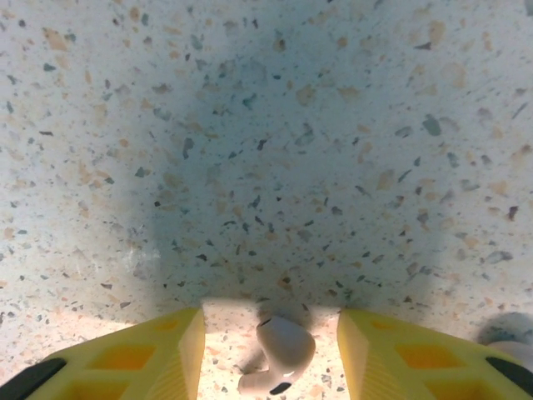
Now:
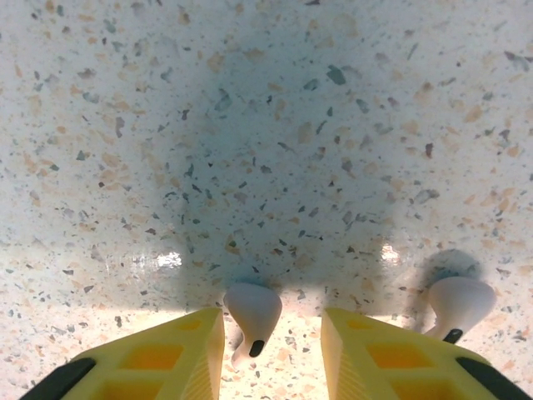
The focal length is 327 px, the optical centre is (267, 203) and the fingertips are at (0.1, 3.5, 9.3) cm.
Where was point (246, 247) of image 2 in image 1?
[300, 284]
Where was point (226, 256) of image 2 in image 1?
[277, 291]
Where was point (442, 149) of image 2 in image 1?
[527, 213]
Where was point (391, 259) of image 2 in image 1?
[447, 314]
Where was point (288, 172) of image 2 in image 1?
[360, 216]
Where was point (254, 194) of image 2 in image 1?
[319, 234]
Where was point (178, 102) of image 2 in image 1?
[257, 130]
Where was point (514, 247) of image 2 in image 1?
out of view
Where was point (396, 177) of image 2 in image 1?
[472, 235]
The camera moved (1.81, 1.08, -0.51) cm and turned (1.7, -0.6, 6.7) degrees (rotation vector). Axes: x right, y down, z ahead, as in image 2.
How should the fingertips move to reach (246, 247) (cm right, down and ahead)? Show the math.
In image 1: (300, 284)
Lens distortion: small
With the camera's turn undone = (300, 284) rotated by (-1.7, 0.6, -6.7) degrees = (314, 290)
Parallax in x = 314 − 246 = 68 px
Pixels from centre = 314 − 267 = 47 px
Depth = (focal length × move right − pixels from centre × move ahead) ÷ parallax = (327 × 1.81 − 47 × (-0.51)) ÷ 68 = (591.87 − (-23.97)) ÷ 68 = 615.84 ÷ 68 = 9.1 cm
Right of the camera = (x − centre x) × depth ÷ focal length = (246 − 267) × 9.1 ÷ 327 = -0.6 cm
Down from the camera = (y − centre y) × depth ÷ focal length = (247 − 203) × 9.1 ÷ 327 = 1.2 cm
From the fingertips = (right, down, depth) − fingertips = (-0.6, 1.2, 9.1) − (0.1, 3.5, 9.3) = (-0.7, -2.3, -0.2) cm
Between the fingers? no
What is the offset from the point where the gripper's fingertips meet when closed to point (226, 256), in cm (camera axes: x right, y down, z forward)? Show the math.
In image 1: (277, 291)
Lens distortion: small
With the camera's turn undone = (277, 291) rotated by (-1.7, 0.6, -6.7) degrees = (291, 300)
Parallax in x = 291 − 226 = 65 px
Pixels from centre = 291 − 267 = 24 px
Depth = (focal length × move right − pixels from centre × move ahead) ÷ parallax = (327 × 1.81 − 24 × (-0.51)) ÷ 65 = (591.87 − (-12.24)) ÷ 65 = 604.11 ÷ 65 = 9.3 cm
Right of the camera = (x − centre x) × depth ÷ focal length = (226 − 267) × 9.3 ÷ 327 = -1.2 cm
Down from the camera = (y − centre y) × depth ÷ focal length = (256 − 203) × 9.3 ÷ 327 = 1.5 cm
From the fingertips = (right, down, depth) − fingertips = (-1.2, 1.5, 9.3) − (0.1, 3.5, 9.3) = (-1.3, -2.0, 0.0) cm
Between the fingers? maybe
